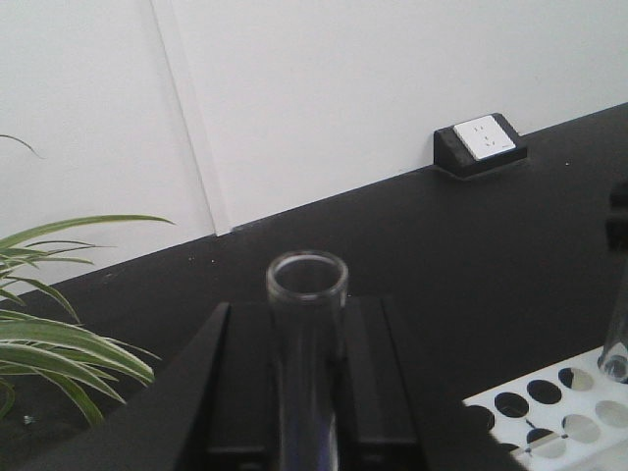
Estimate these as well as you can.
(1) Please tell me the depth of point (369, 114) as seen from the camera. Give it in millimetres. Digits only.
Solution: 862
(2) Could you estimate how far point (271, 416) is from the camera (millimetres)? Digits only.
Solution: 83
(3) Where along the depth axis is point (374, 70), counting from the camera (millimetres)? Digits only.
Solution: 831
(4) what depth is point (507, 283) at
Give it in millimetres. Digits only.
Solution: 618
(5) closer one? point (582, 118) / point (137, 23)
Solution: point (137, 23)
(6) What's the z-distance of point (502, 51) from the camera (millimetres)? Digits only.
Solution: 912
